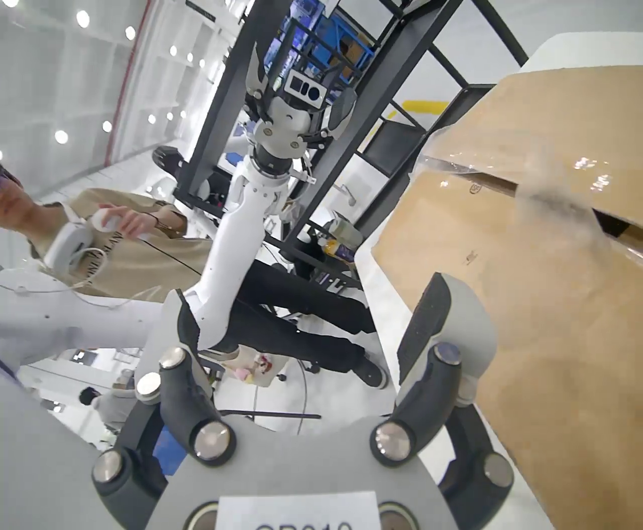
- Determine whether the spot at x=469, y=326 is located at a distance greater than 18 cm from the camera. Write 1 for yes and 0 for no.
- 0
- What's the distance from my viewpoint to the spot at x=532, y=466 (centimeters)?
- 11.4 cm
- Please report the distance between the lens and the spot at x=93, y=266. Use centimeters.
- 74.2 cm
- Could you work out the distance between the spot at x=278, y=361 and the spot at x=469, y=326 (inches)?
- 46.7 in
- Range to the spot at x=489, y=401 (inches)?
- 5.6 in
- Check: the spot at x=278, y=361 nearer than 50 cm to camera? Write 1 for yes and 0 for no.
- 0
